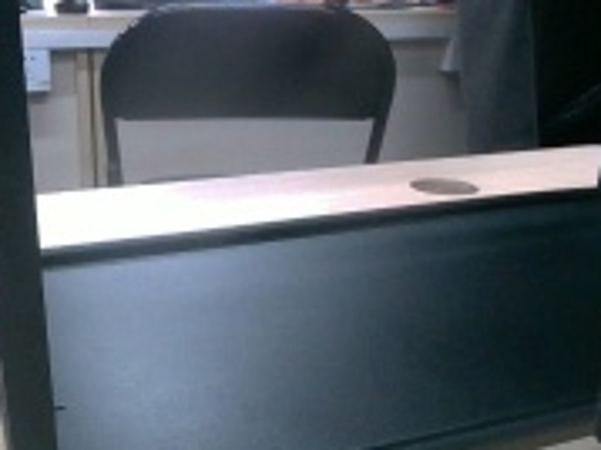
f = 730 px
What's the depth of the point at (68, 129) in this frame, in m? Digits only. 1.524
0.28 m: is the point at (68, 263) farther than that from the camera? yes
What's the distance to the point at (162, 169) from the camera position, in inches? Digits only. 62.9
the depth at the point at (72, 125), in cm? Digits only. 152.4
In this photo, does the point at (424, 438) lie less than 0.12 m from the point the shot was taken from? no
